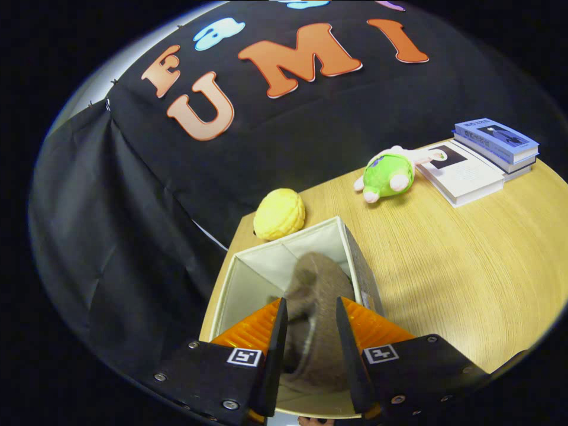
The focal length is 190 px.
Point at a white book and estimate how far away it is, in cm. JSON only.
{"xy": [465, 176], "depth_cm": 33.8}
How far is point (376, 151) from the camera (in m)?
0.654
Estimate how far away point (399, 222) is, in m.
0.403
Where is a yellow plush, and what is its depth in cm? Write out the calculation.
Position in the image: (278, 216)
Edges: (253, 222), (303, 205)
Size in the image = √((303 − 253)² + (222 − 205)²) = 53 px
Actual size ≈ 14.7 cm
Distance = focal length × actual size / size in the image = 190 × 14.7 / 53 = 52.7 cm
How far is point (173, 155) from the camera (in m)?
0.685
